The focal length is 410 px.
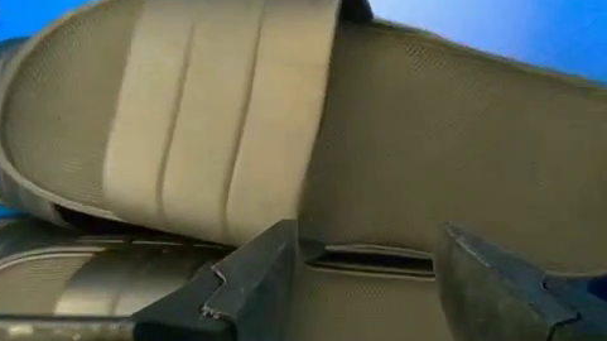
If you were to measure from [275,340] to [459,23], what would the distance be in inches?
7.29

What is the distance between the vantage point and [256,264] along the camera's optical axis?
78 millimetres

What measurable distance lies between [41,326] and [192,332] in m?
0.01

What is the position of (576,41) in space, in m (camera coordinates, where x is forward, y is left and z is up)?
(0.193, -0.135, 0.064)

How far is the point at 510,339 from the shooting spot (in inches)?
2.65

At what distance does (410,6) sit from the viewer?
0.21 meters

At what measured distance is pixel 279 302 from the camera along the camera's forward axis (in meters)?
0.09

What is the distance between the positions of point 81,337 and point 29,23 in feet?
0.99

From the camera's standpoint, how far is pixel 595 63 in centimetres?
19.2

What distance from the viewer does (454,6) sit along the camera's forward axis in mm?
206

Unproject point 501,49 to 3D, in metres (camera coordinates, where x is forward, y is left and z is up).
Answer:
(0.201, -0.101, 0.061)

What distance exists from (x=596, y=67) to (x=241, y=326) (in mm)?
216

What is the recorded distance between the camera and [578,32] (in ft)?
0.63

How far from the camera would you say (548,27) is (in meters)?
0.20

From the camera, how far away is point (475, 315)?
0.262 feet

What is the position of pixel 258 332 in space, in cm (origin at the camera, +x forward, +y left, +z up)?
(7.0, 0.8, -2.8)
